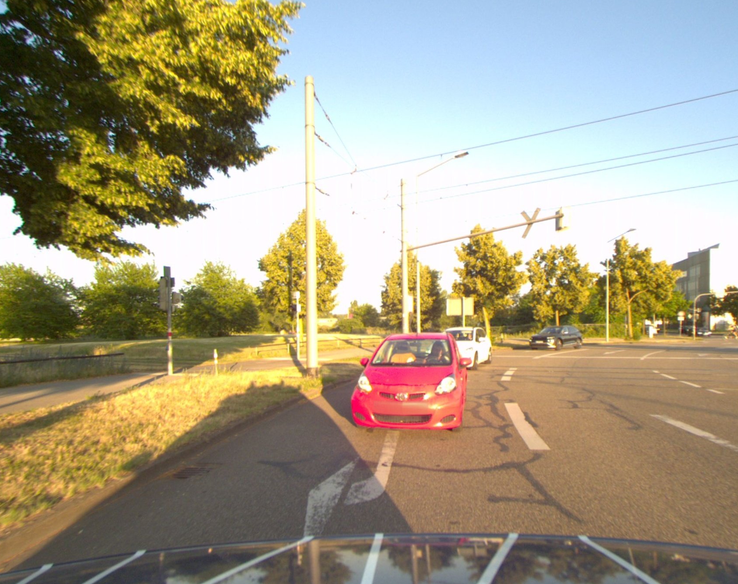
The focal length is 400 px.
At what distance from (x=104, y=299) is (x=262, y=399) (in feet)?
154

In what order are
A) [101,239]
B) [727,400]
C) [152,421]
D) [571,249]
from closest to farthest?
[101,239]
[152,421]
[727,400]
[571,249]

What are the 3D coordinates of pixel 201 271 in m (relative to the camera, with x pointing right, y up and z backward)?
(-21.34, 2.50, -52.17)

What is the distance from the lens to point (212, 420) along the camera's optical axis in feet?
22.5

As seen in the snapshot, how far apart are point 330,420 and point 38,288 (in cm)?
4985

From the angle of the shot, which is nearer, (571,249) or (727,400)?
(727,400)

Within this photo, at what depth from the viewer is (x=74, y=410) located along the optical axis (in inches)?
314

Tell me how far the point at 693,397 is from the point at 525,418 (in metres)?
4.44

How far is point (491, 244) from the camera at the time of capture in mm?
29023

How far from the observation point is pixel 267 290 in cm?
2782

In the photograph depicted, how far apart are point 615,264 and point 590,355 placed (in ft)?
83.2

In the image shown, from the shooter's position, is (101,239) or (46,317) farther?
(46,317)

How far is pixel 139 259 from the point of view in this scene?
647cm

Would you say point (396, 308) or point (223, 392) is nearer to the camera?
point (223, 392)

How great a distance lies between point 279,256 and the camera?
26487 mm

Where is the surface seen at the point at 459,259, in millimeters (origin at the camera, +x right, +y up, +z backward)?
(6926, 2347, -30219)

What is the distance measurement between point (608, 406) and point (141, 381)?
1355 centimetres

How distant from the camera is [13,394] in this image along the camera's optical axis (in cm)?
1058

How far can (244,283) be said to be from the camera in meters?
49.8

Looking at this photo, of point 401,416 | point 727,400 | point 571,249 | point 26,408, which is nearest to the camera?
point 401,416

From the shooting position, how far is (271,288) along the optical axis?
25765 millimetres

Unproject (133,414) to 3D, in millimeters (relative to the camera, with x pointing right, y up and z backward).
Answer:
(-4515, -2360, -7556)

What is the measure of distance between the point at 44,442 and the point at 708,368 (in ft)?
59.0
